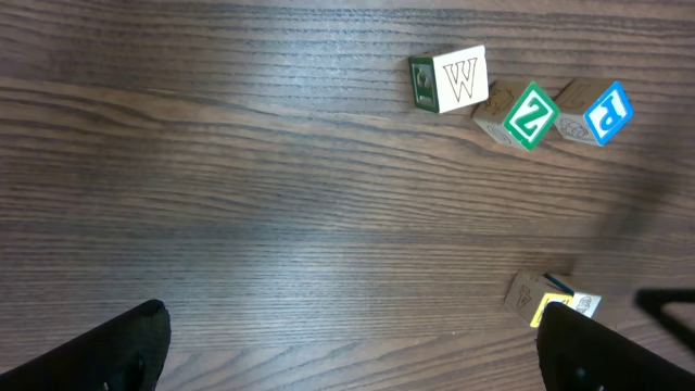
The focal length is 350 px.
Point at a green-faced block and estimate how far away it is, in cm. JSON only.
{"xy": [517, 114], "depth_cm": 20.1}
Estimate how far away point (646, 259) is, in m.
0.33
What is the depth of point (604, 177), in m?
0.28
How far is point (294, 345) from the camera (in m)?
0.25
